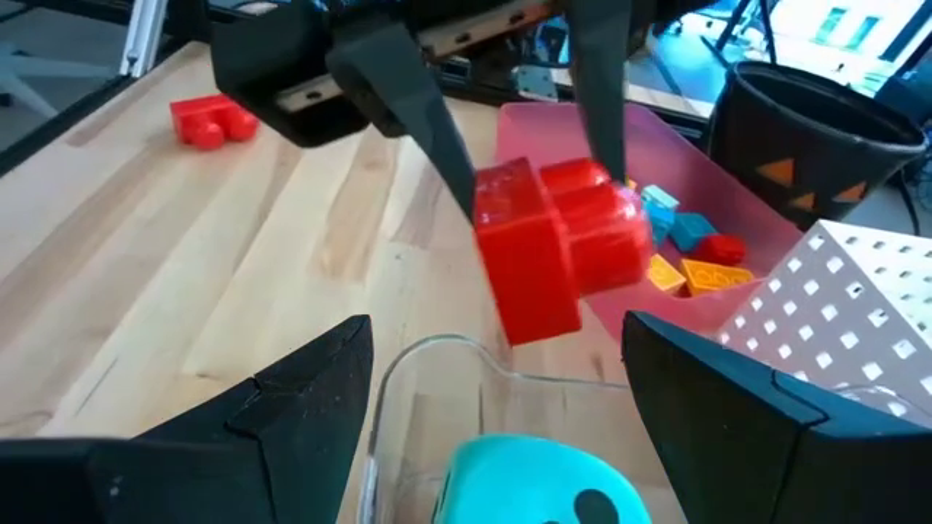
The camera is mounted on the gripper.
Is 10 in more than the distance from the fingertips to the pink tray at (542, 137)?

No.

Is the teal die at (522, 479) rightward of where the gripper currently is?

Yes.

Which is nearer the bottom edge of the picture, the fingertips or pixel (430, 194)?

The fingertips.

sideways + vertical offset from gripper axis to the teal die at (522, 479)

0.4 in to the right and 3.4 in down.

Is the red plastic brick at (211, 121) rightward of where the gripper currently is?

No.

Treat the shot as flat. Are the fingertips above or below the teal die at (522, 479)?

Above.

